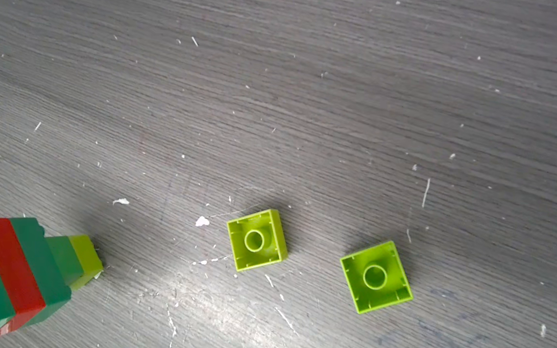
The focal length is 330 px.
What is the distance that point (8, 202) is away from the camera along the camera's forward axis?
30.3 centimetres

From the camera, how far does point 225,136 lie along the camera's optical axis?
247mm

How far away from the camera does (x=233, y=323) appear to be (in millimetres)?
230

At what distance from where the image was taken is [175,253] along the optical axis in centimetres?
24.9

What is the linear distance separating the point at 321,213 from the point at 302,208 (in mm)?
14

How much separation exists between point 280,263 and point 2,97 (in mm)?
308

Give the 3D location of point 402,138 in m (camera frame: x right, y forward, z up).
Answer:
(0.078, 0.212, 0.020)

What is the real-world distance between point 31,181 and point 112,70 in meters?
0.125

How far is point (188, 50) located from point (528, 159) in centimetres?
23.7

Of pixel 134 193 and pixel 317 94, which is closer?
pixel 317 94

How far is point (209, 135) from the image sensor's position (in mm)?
250

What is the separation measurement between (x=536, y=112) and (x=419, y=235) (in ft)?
0.294

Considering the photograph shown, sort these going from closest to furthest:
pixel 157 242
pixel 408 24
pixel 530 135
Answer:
pixel 530 135, pixel 408 24, pixel 157 242

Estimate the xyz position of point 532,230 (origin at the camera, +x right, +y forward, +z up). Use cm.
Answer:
(14.3, 18.7, -3.1)

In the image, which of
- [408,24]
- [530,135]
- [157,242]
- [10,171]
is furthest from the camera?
[10,171]

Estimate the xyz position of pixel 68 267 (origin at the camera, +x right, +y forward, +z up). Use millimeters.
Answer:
(-154, 232, -65)

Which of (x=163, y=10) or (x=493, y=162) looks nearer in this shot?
(x=493, y=162)

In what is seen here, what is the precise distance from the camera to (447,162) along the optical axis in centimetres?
20.4

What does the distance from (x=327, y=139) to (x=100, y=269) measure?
8.03 inches

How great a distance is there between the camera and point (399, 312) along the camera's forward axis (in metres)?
0.201

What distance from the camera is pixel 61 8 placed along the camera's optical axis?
0.998ft

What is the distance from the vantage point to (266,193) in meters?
0.233

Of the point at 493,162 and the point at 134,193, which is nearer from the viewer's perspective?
the point at 493,162
